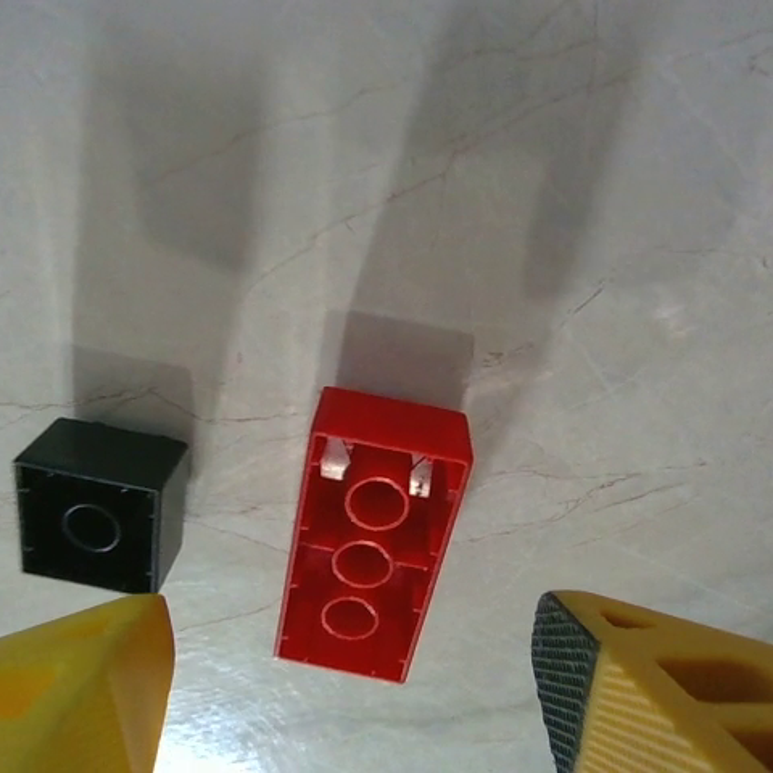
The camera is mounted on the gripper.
Operator: Someone meant to say 'the right one' of the black cube seen at (99, 487) and the red lego seen at (388, 462), as the camera sees them, but said 'the left one' by mistake. Which did they intend, the red lego seen at (388, 462) or the black cube seen at (99, 487)?
Robot: the red lego
Operator: If the image were mirrored left-to-right, which side would the black cube seen at (99, 487) be on relative to the red lego seen at (388, 462), left or right?
Robot: right
